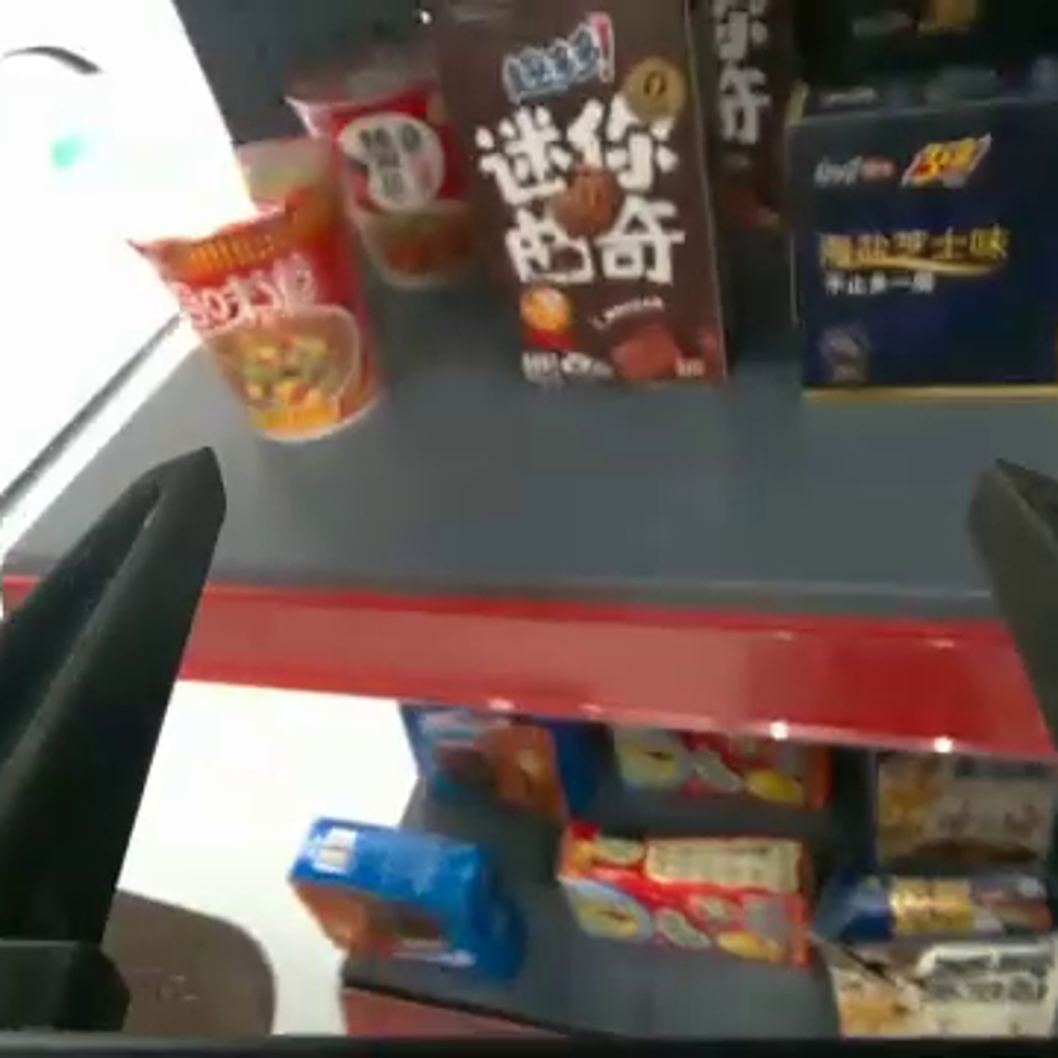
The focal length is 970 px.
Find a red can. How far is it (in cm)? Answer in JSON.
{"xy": [365, 101], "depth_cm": 38.6}
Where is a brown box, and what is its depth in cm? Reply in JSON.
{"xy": [568, 72], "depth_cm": 28.6}
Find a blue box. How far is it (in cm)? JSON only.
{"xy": [398, 891], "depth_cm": 54.1}
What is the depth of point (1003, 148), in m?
0.27
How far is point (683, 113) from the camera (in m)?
0.29
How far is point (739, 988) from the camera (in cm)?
55.3
